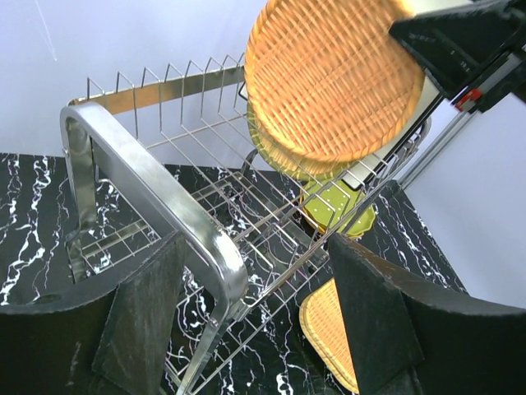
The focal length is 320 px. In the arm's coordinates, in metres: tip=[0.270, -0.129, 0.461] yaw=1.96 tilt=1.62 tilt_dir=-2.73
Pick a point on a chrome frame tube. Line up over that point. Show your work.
Chrome frame tube: pixel (156, 188)
Going straight down, the gripper lands at: (227, 301)
Error right in the picture: about -0.057 m
Error up in the picture: about 0.051 m
Picture right, in the arm's axes = (cos(yaw), sin(yaw)) = (cos(1.96), sin(1.96)) = (-0.379, 0.925)
Picture up, in the arm's axes = (-sin(yaw), cos(yaw)) = (-0.925, -0.379)
Move = error right * picture right + error up * picture up = -0.057 * (-0.379, 0.925) + 0.051 * (-0.925, -0.379) = (-0.026, -0.072) m
New position = tip + move = (0.270, -0.129) + (-0.026, -0.072) = (0.244, -0.201) m
Length of the move = sqrt((-0.026)^2 + (-0.072)^2) = 0.077 m
Lined up to begin with (within 0.02 m)? 0.077 >= 0.02, so no
